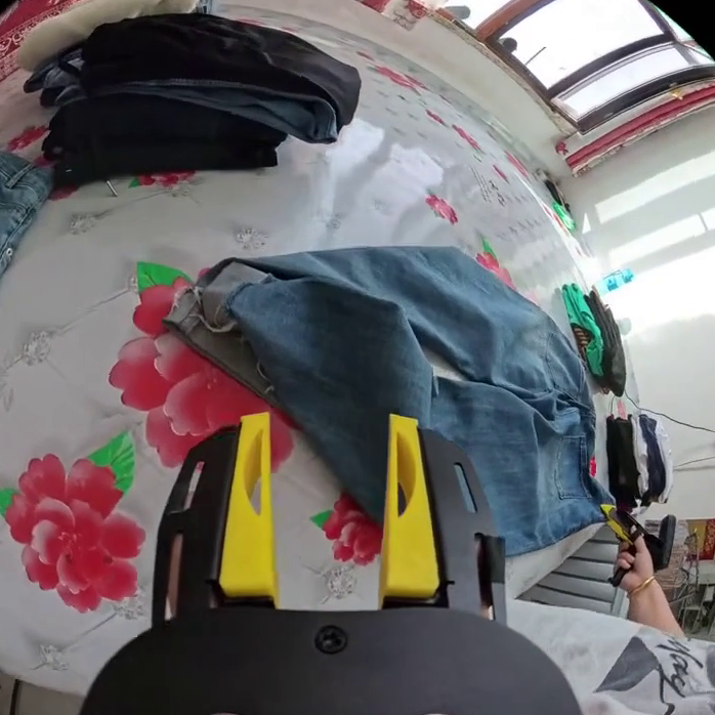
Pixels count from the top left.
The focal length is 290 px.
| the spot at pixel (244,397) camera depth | 227 mm |
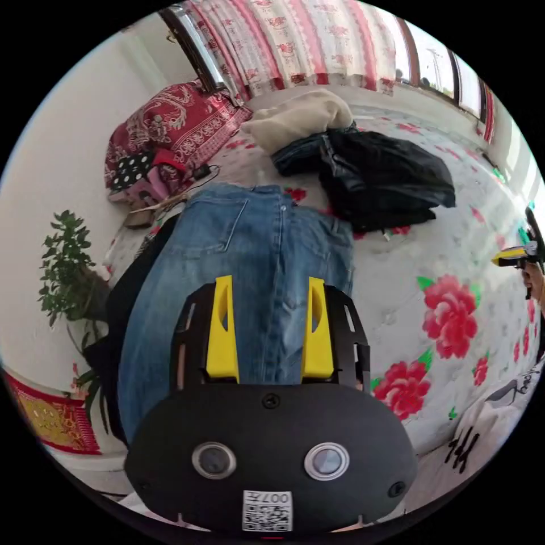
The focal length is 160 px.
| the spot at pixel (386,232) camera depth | 346 mm |
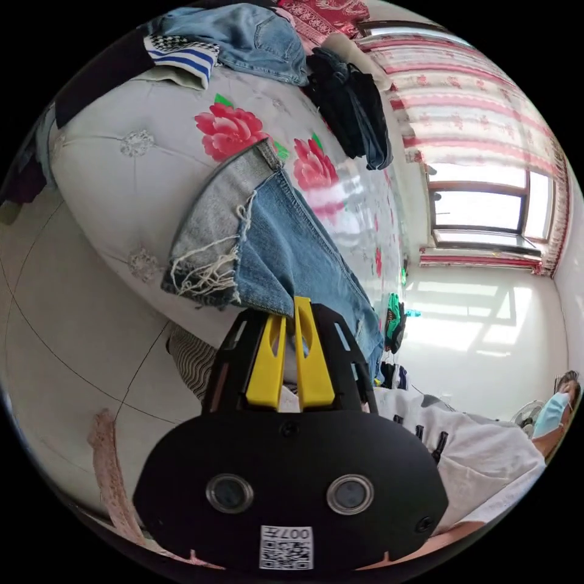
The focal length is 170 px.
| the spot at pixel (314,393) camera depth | 63 mm |
